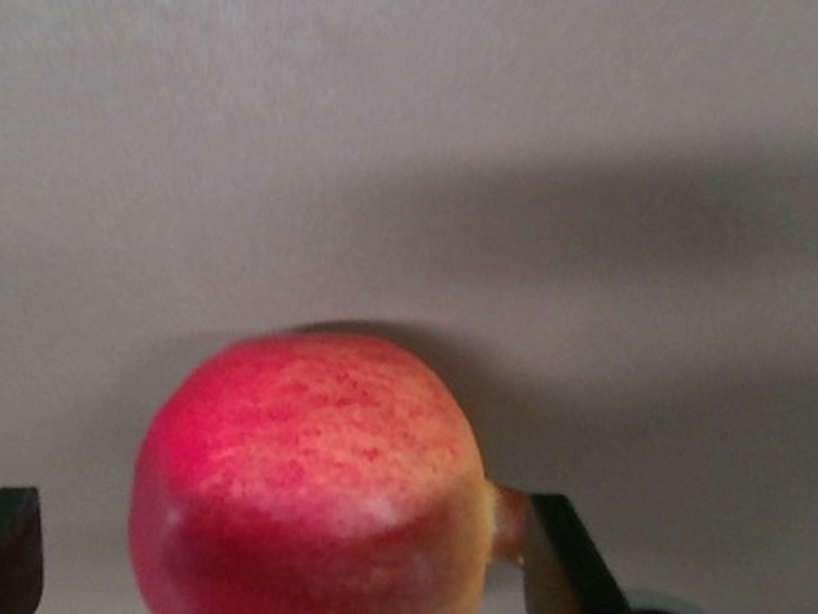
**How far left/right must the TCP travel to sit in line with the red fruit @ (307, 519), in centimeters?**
0.4 centimeters to the right

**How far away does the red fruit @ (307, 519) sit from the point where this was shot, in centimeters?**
15.5 centimeters

